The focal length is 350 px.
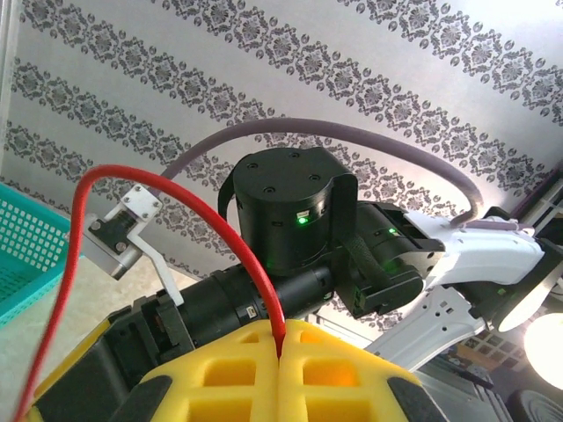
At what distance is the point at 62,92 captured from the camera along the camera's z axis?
67.0 cm

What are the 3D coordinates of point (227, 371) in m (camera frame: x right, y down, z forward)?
(-0.010, 0.033, 0.073)

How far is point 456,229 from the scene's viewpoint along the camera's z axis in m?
0.317

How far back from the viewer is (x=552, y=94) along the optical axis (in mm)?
571

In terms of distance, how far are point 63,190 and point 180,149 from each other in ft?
0.979

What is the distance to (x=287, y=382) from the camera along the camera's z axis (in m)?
0.062

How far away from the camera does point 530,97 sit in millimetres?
576

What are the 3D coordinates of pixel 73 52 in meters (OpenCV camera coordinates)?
(-0.376, -0.301, 0.636)

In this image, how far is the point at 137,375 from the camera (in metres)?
0.178

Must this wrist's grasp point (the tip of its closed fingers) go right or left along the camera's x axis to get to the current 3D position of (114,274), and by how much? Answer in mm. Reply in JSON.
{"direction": "left", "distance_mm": 96}

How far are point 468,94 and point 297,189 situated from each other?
1.787 ft

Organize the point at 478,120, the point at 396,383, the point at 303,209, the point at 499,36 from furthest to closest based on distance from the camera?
the point at 478,120, the point at 499,36, the point at 303,209, the point at 396,383

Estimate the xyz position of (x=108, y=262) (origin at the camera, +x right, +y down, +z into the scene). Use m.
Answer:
(-0.098, 0.029, 0.202)

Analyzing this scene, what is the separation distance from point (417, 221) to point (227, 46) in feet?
1.550

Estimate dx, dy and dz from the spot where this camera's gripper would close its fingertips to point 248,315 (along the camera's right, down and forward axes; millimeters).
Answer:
(-18, 30, 125)

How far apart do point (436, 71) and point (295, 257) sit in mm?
526

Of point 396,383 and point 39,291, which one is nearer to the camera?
point 396,383

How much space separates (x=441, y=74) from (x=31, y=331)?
747 mm

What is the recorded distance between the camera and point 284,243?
7.74 inches

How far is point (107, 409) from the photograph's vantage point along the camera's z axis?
0.161m

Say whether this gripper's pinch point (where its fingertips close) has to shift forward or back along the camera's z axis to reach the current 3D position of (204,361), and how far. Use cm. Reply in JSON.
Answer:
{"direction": "back", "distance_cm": 2.3}

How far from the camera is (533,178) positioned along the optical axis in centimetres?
62.9

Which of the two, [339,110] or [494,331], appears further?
[494,331]

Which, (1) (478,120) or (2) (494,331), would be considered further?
(2) (494,331)

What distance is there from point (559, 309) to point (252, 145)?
54.0 centimetres

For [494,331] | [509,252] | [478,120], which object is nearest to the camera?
[509,252]

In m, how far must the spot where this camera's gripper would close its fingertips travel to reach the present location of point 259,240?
0.108
